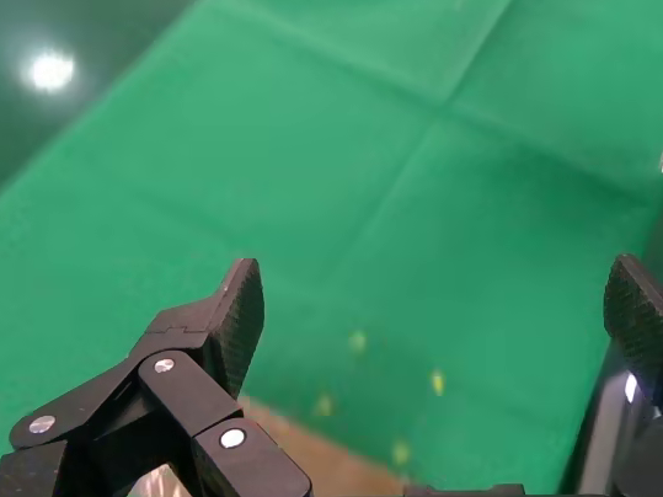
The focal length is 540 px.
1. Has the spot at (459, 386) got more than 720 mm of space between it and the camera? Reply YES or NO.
NO
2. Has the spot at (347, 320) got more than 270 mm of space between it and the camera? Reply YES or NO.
YES
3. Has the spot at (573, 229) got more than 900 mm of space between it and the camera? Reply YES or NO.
NO
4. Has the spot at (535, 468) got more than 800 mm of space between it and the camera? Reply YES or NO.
NO
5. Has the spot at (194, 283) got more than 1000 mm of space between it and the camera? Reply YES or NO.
NO
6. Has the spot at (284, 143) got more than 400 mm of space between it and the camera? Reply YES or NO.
YES
